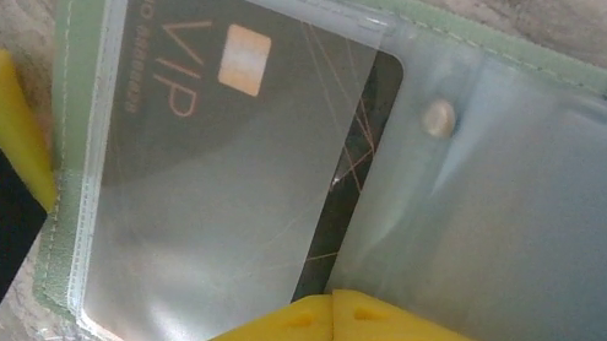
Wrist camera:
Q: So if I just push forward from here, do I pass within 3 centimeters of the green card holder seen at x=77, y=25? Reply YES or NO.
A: NO
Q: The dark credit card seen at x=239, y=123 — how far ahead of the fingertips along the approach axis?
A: around 1.8 centimeters
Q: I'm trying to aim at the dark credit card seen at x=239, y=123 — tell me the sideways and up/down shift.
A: left: 1.8 centimeters and up: 3.3 centimeters
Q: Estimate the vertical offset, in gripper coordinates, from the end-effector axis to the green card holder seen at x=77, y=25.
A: up: 4.8 centimeters
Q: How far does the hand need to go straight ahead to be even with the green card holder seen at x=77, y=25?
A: around 4.1 centimeters
